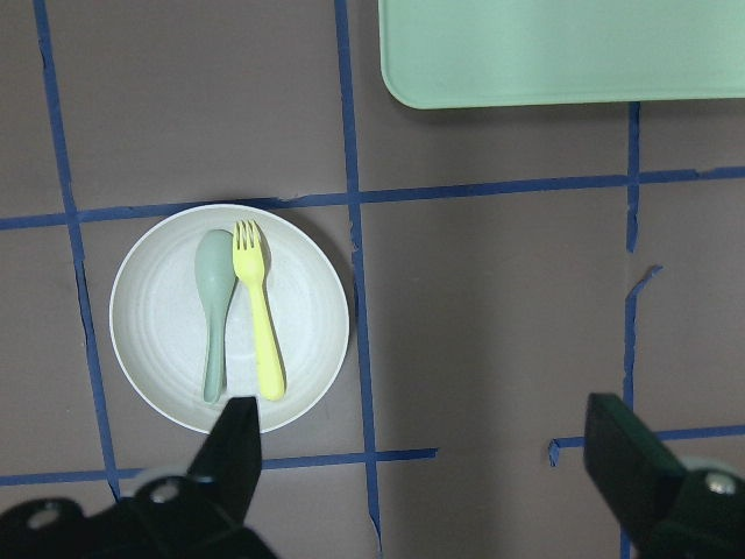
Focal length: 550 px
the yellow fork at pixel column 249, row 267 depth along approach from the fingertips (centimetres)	28.7
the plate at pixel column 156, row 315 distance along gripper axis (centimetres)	30.0
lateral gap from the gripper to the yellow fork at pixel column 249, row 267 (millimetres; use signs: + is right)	-126
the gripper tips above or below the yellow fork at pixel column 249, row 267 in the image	below
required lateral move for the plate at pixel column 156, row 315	left
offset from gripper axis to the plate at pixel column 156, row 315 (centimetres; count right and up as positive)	[-21.3, -5.7]
